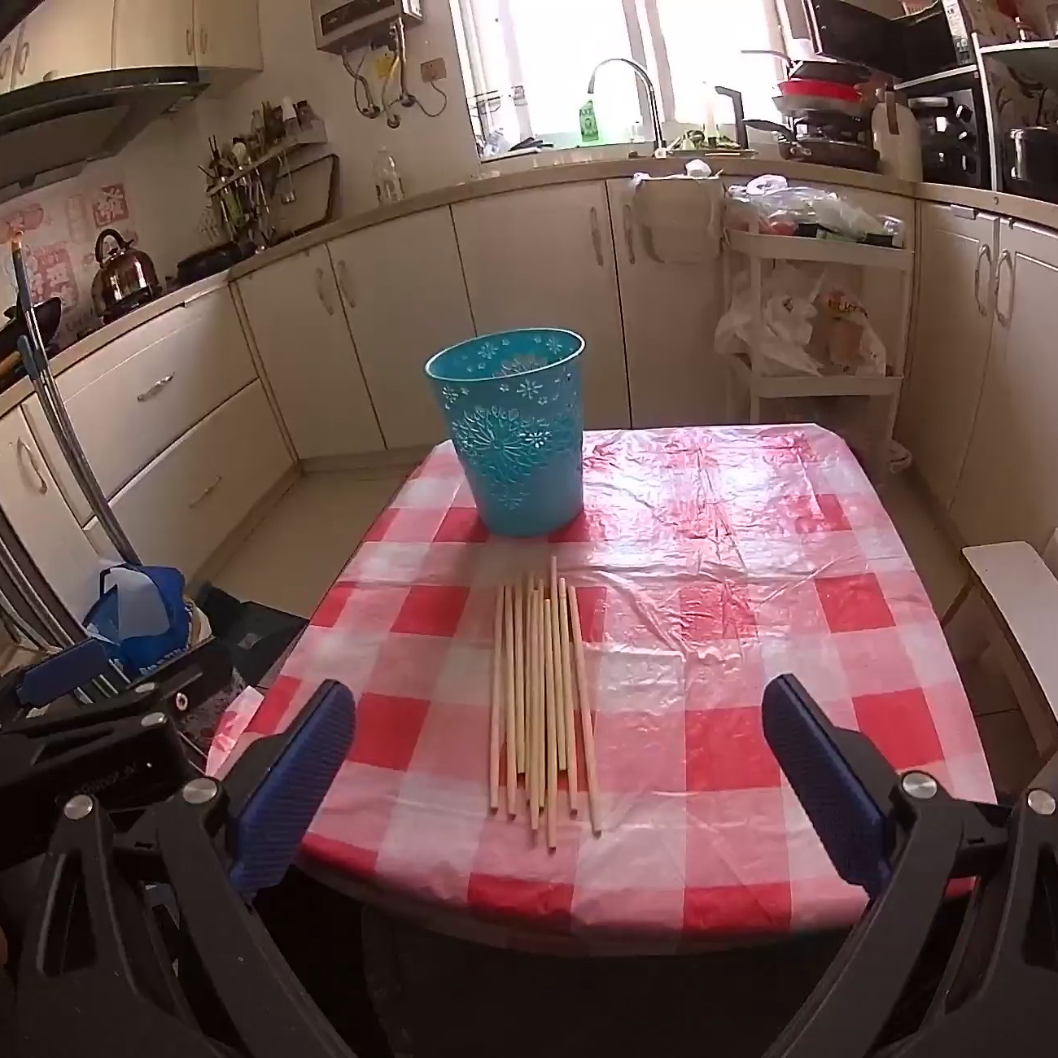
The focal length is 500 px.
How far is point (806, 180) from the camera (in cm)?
84.2
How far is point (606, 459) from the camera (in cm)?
58.8
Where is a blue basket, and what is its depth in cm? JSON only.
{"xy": [508, 391], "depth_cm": 35.9}
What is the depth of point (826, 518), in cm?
46.0
